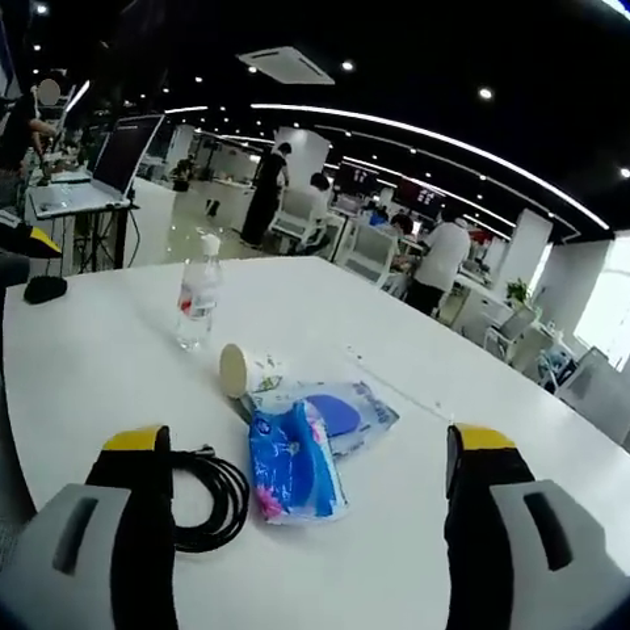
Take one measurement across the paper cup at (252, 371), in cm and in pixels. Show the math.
Actual size ~ 8.9 cm
Endpoints: (219, 371), (284, 371)
Size in the image = 284 - 219 = 65 px
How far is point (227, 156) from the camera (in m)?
5.088
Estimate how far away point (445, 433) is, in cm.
42.2
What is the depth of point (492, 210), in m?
4.706
